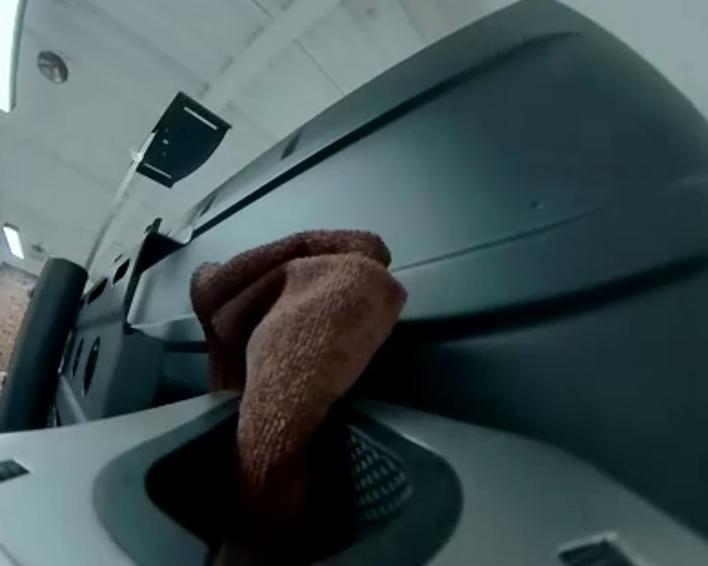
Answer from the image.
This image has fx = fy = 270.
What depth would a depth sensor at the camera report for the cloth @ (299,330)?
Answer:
It's roughly 3.3 inches from the lens.
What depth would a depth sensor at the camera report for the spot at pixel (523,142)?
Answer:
It's roughly 4.5 inches from the lens.
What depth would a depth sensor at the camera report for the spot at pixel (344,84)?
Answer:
It's roughly 52.0 inches from the lens.
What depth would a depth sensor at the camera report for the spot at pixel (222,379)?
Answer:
It's roughly 4.1 inches from the lens.
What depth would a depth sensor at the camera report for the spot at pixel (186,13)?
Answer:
It's roughly 31.1 inches from the lens.
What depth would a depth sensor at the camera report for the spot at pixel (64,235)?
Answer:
It's roughly 91.7 inches from the lens.
